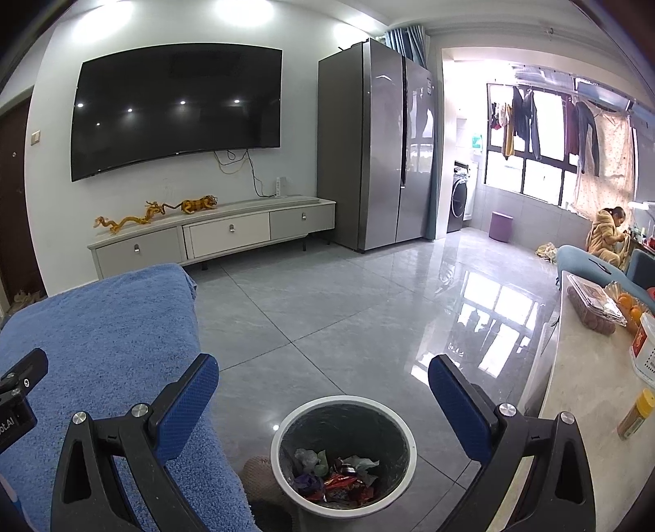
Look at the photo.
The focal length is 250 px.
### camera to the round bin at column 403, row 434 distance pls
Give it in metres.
0.383 metres

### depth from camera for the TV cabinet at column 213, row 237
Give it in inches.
59.7 inches

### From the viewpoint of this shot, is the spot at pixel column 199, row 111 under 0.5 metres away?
nope

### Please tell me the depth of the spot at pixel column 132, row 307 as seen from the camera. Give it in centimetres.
35.2 centimetres

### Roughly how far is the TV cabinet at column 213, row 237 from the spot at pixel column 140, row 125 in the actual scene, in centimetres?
97.4 centimetres

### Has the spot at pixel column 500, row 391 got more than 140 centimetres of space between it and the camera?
nope

